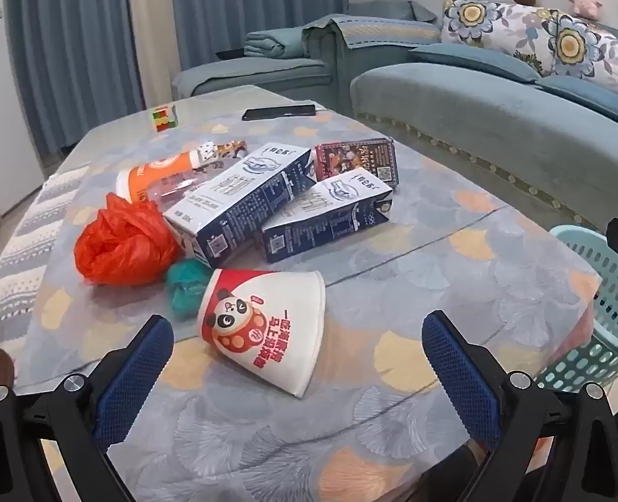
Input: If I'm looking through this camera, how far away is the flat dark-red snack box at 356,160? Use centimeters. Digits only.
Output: 33.0
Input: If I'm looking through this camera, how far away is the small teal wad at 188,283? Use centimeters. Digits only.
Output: 21.4
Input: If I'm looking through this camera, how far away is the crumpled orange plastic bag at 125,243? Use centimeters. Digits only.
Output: 21.7
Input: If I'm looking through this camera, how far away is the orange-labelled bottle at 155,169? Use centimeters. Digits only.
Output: 34.7
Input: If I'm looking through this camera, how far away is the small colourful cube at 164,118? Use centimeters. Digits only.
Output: 66.8
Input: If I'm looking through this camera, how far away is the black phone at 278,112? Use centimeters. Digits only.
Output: 62.7
